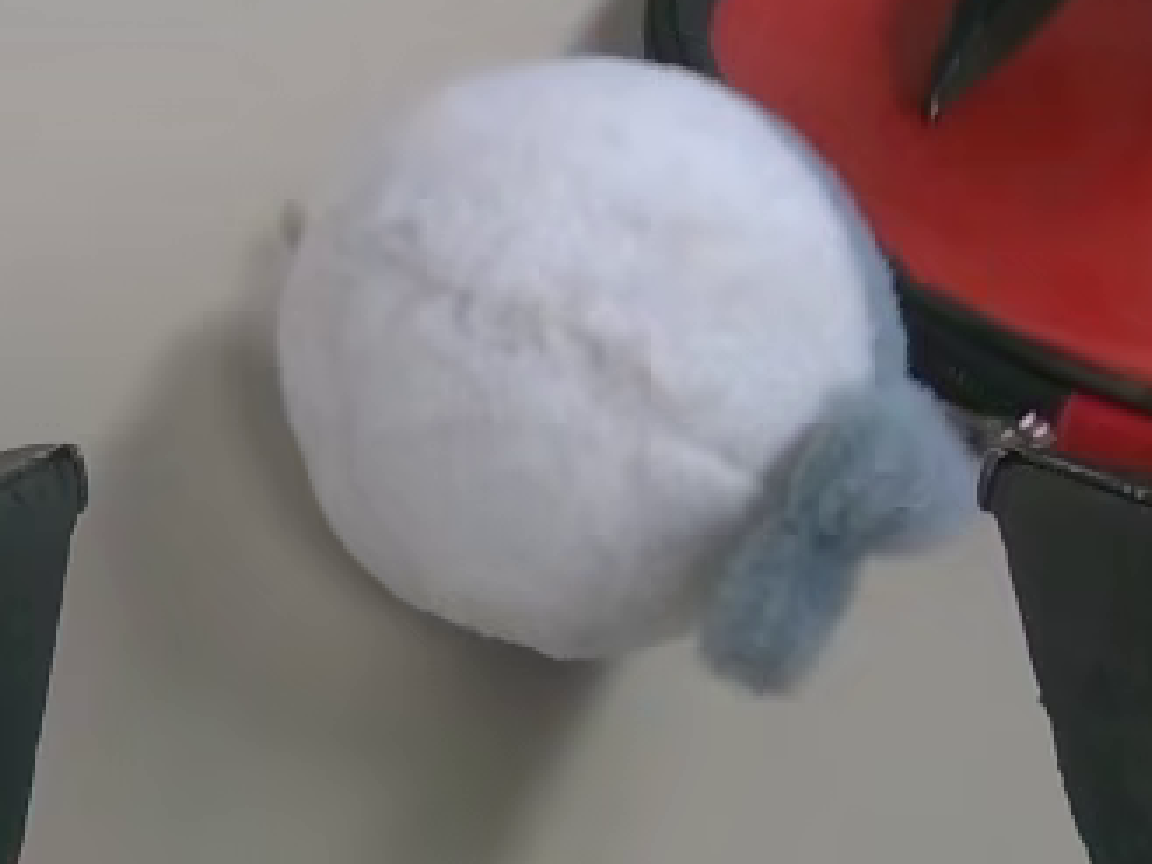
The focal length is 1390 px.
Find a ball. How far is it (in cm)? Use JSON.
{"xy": [579, 351], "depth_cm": 14.1}
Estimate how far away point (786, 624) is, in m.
0.137
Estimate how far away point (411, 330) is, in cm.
15.0
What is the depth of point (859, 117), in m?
0.252
